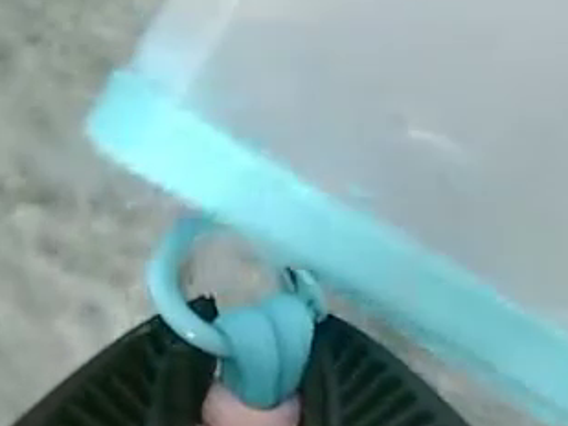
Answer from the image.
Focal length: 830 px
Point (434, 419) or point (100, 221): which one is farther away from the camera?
Point (100, 221).
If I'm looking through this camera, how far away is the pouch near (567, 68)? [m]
Roughly 0.162 m.
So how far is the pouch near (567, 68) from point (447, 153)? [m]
Roughly 0.028 m.
